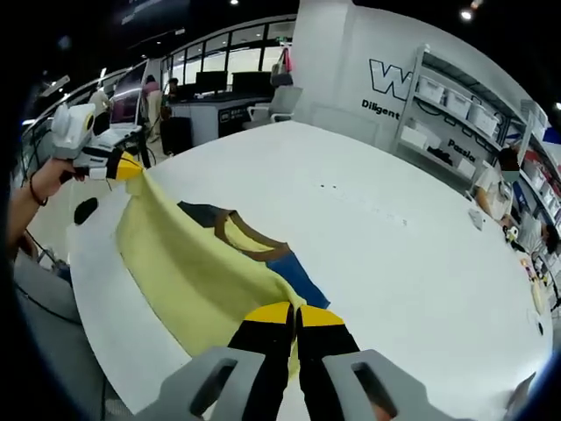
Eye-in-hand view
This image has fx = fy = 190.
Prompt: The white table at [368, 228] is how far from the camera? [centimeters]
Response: 35.8 centimeters

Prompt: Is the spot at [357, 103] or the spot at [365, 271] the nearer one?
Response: the spot at [365, 271]

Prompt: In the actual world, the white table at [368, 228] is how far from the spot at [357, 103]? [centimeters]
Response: 243.6 centimeters

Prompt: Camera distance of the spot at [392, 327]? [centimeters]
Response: 20.3 centimeters

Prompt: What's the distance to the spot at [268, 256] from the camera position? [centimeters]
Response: 27.2 centimeters

